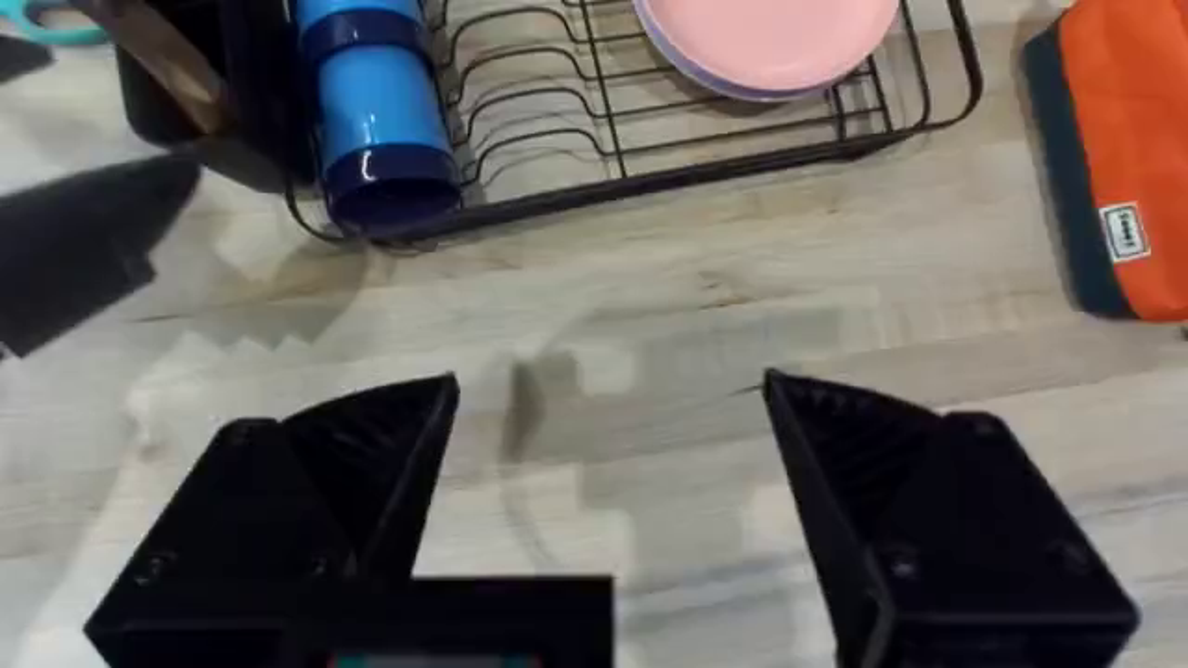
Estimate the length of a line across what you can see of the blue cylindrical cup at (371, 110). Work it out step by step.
Physical size ≈ 6.5 cm
Edge pixels: (321, 121), (435, 96)
Size in pixels = √((435 − 321)² + (121 − 96)²) = 117 px
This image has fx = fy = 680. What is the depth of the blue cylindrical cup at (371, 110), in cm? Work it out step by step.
Distance from the camera = focal length × physical size / size in pixels = 680 × 6.5 / 117 = 37.8 cm
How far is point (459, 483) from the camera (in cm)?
44.0
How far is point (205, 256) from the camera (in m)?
0.44
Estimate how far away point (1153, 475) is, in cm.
47.6
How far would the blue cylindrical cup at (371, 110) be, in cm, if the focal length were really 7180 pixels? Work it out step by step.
Distance from the camera = focal length × physical size / size in pixels = 7180 × 6.5 / 117 = 398.9 cm
